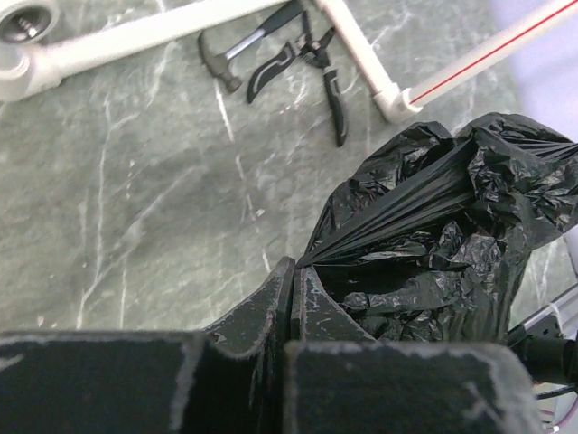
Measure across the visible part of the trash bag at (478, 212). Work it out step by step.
True size ~ 10.2 cm
Edges: (388, 142), (530, 252)
Apparent size = sqrt((530 - 388)**2 + (252 - 142)**2) = 180 px
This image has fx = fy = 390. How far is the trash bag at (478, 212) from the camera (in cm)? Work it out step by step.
Depth = focal length * true size / apparent size = 390 * 10.2 / 180 = 22.1 cm
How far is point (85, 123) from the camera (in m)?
0.331
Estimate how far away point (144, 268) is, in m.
0.333
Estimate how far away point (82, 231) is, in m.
0.314
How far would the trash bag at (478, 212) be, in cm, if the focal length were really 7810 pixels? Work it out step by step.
Depth = focal length * true size / apparent size = 7810 * 10.2 / 180 = 442.6 cm
